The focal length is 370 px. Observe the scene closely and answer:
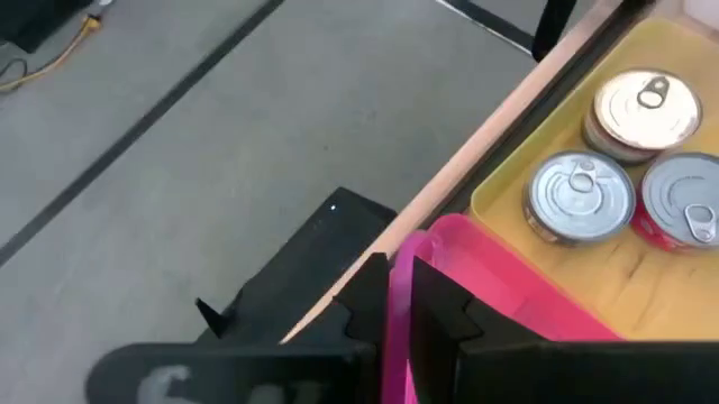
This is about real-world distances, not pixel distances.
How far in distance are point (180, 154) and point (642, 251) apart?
1703 mm

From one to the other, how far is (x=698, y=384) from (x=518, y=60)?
165.2 cm

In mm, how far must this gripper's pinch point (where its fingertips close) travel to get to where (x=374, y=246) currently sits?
250

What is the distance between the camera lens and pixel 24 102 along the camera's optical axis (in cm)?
192.1

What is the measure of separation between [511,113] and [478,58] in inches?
50.03

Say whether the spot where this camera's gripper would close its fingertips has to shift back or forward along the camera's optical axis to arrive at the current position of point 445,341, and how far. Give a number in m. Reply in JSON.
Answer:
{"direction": "back", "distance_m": 0.046}

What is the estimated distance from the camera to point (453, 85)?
1.47m

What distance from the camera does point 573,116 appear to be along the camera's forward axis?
35.1cm

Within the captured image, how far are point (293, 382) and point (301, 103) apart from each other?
1636 mm

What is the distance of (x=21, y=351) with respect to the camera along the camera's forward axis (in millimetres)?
1447

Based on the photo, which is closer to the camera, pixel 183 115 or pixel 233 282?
pixel 233 282

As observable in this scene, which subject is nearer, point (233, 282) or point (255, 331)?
point (255, 331)

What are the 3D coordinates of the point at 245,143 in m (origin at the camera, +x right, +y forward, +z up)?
(-0.505, 1.577, 0.272)

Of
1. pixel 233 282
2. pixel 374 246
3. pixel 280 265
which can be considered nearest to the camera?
pixel 374 246

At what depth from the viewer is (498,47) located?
4.879 ft

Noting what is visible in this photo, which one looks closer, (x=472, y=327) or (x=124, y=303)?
(x=472, y=327)

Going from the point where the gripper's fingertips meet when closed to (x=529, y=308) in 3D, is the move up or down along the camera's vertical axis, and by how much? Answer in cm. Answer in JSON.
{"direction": "down", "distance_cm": 7.2}

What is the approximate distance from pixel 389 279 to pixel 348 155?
1.38 m

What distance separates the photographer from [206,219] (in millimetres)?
1493

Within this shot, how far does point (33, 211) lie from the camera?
166.9 cm

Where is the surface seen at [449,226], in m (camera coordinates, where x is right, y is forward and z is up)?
(0.075, 0.309, -0.017)

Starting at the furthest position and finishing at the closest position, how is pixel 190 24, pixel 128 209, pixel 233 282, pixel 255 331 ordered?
pixel 190 24, pixel 128 209, pixel 233 282, pixel 255 331

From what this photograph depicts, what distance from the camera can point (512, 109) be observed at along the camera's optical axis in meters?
0.37

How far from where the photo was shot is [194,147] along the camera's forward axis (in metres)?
1.62

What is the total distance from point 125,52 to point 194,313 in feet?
4.84

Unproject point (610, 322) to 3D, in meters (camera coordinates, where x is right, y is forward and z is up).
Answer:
(0.213, 0.309, -0.100)

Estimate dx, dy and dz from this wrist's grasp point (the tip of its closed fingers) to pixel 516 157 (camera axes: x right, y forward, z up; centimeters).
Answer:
(12.5, 20.8, 6.1)
